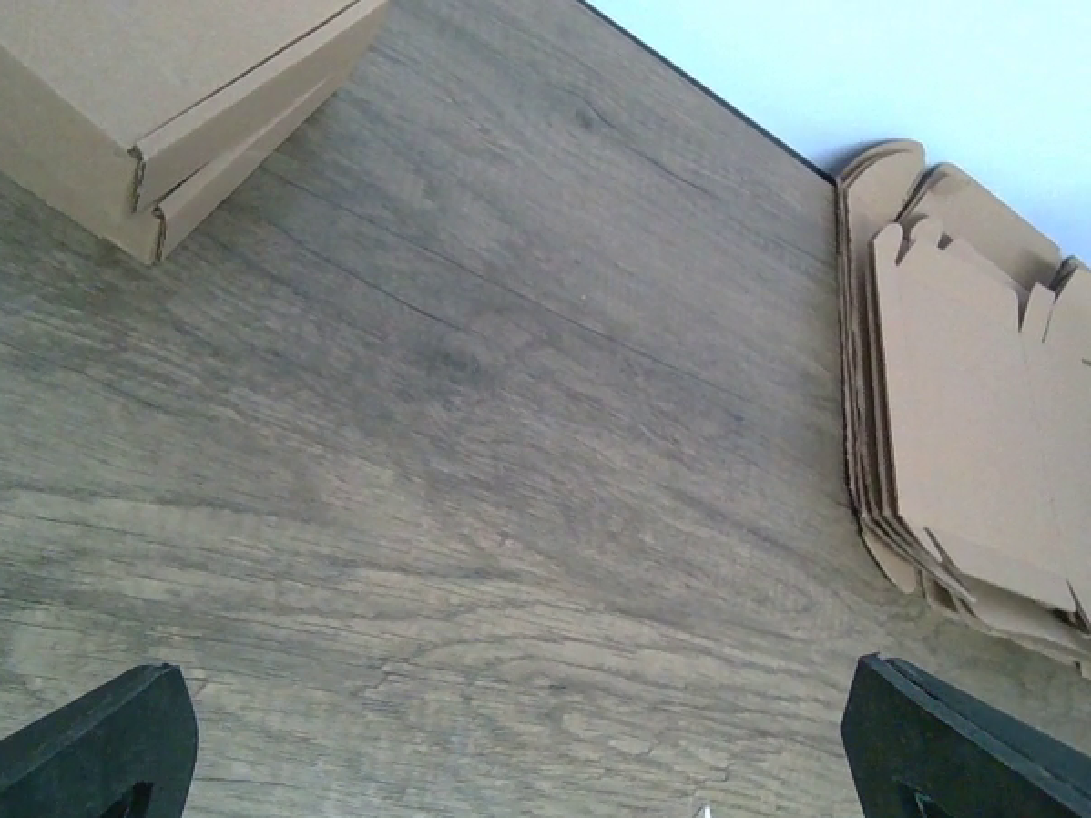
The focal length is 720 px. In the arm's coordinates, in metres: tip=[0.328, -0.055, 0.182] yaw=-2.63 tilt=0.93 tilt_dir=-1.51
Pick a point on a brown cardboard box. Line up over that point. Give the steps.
Brown cardboard box: pixel (130, 110)
Where the gripper would land: (262, 715)
Error right in the image ≈ -0.070 m
Error up in the image ≈ 0.164 m
Image right, in the arm's axes = (cos(yaw), sin(yaw)) = (cos(-2.63), sin(-2.63)) = (-0.872, -0.490)
Image up, in the arm's axes = (-sin(yaw), cos(yaw)) = (0.490, -0.872)
Move = error right × image right + error up × image up = -0.070 × (-0.872, -0.490) + 0.164 × (0.490, -0.872) = (0.141, -0.109) m
Goal = tip + move = (0.328, -0.055) + (0.141, -0.109) = (0.469, -0.164) m
Distance to move = √(0.141² + (-0.109)²) = 0.178 m
Lined up before moving (within 0.02 m)? 0.178 ≥ 0.02, so no
